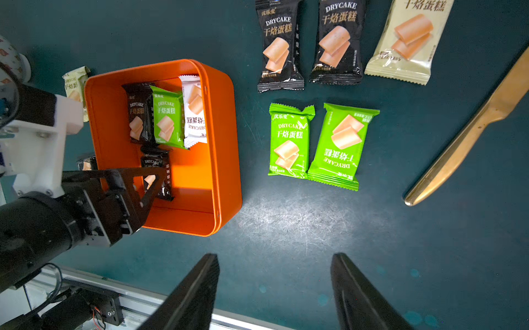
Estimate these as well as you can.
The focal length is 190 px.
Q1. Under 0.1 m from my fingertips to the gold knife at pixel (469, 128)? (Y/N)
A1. N

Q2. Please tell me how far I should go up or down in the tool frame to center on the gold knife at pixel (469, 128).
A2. up by 0.038 m

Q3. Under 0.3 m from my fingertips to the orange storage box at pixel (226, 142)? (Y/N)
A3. Y

